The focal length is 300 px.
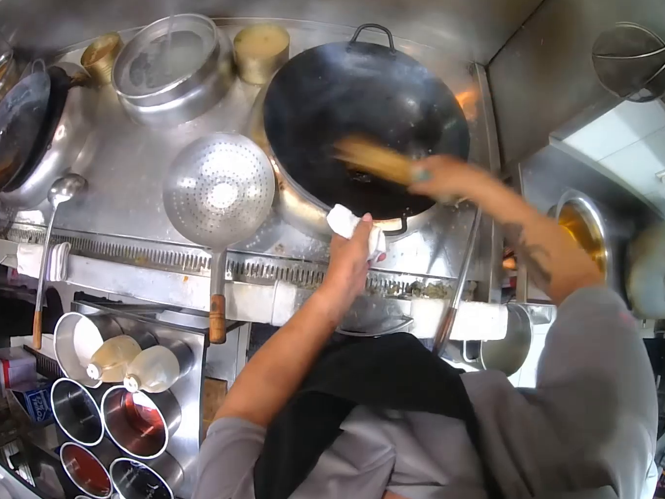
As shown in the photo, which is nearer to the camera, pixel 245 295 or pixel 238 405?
pixel 238 405

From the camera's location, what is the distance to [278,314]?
62.8 cm

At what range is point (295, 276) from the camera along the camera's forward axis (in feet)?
2.39

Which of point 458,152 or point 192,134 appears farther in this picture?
point 192,134

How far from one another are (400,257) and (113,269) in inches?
28.59

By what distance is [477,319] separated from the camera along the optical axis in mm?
678

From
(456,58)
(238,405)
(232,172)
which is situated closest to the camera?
(238,405)

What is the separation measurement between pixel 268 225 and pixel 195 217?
0.604 feet

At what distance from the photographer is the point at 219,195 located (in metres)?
0.67

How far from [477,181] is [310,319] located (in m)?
0.34

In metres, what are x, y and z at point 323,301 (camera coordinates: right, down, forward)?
(-0.013, 0.075, 0.429)

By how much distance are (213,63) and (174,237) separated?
1.586ft

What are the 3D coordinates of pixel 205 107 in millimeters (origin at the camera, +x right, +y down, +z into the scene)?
(-363, -415, 748)

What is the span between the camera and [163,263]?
26.84 inches

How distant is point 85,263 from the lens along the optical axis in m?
0.58

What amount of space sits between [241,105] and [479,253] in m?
0.81

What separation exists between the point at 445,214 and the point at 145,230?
32.25 inches

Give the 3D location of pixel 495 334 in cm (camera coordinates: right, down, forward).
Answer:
(42.1, 21.3, 66.9)

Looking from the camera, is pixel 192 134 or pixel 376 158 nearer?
pixel 376 158

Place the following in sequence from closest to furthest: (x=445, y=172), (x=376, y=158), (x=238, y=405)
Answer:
(x=238, y=405), (x=445, y=172), (x=376, y=158)

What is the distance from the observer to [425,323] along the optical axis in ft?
2.14

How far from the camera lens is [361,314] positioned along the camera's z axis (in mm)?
640

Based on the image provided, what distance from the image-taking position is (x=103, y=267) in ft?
1.91
